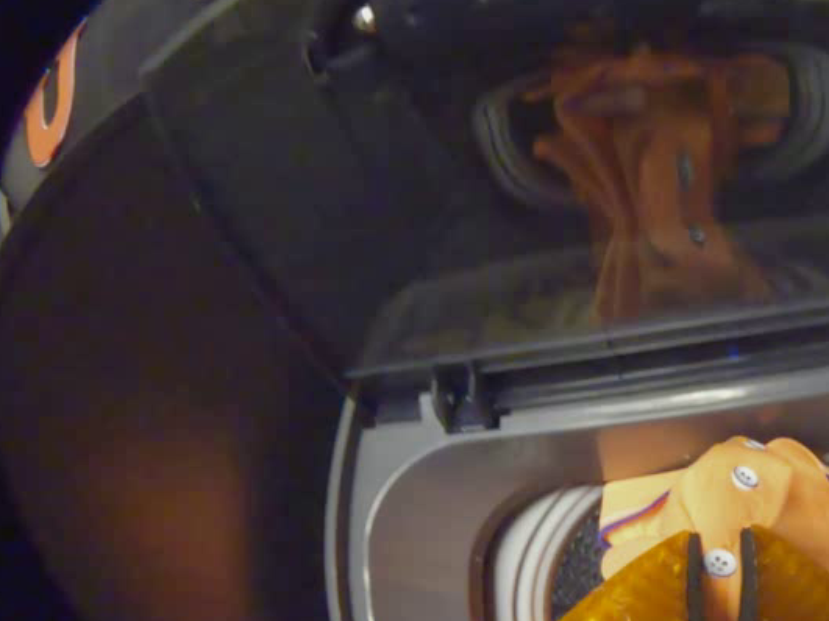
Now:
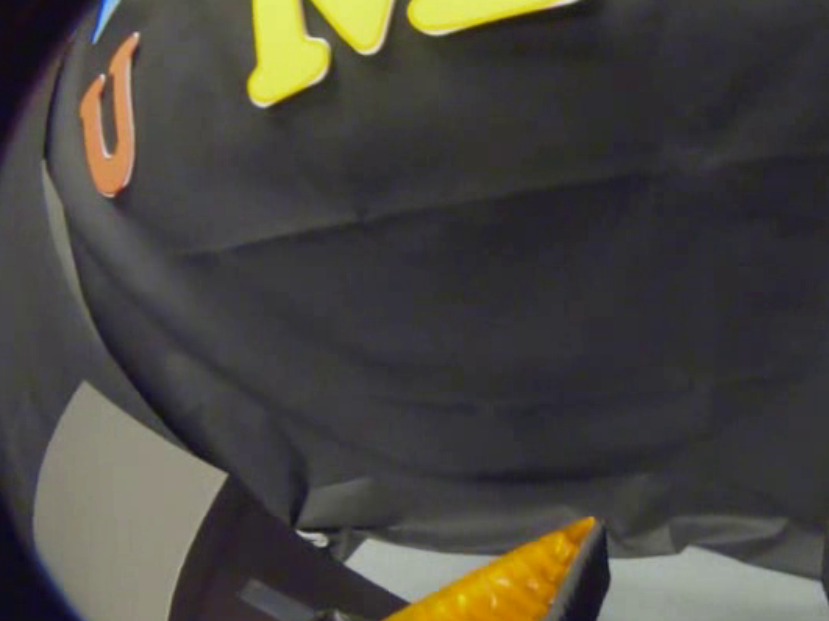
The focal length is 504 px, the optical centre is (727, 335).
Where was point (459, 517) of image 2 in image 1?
hidden
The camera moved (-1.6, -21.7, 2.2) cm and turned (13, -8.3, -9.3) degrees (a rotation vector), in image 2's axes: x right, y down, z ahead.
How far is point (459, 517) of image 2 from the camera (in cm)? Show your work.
Same point in image 1: hidden, so can't triangulate
Depth ≈ 93.1 cm
